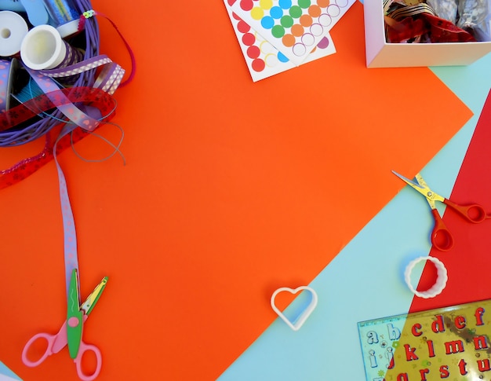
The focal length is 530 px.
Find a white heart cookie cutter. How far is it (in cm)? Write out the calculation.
Location: (303, 313)
Edges: (283, 320), (310, 288)
Span in the image = sqrt((310 - 283)**2 + (320 - 288)**2) = 42 px
Physical span ~ 5.4 cm
Distance from the camera = focal length * physical span / span in the image = 530 * 5.4 / 42 = 68.1 cm
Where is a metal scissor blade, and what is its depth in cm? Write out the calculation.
Location: (94, 296)
Edges: (85, 312), (107, 276)
Span in the image = sqrt((107 - 85)**2 + (312 - 276)**2) = 42 px
Physical span ~ 5.3 cm
Distance from the camera = focal length * physical span / span in the image = 530 * 5.3 / 42 = 66.9 cm
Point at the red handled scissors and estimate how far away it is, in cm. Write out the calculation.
Location: (440, 226)
Edges: (392, 170), (478, 223)
Span in the image = sqrt((478 - 392)**2 + (223 - 170)**2) = 101 px
Physical span ~ 13.3 cm
Distance from the camera = focal length * physical span / span in the image = 530 * 13.3 / 101 = 69.8 cm
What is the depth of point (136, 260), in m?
0.697
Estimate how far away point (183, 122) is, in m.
0.713
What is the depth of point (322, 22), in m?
0.723
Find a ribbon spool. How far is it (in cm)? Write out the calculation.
Location: (47, 49)
Edges: (22, 43), (82, 58)
Span in the image = sqrt((82 - 22)**2 + (58 - 43)**2) = 62 px
Physical span ~ 7.3 cm
Distance from the camera = focal length * physical span / span in the image = 530 * 7.3 / 62 = 62.4 cm
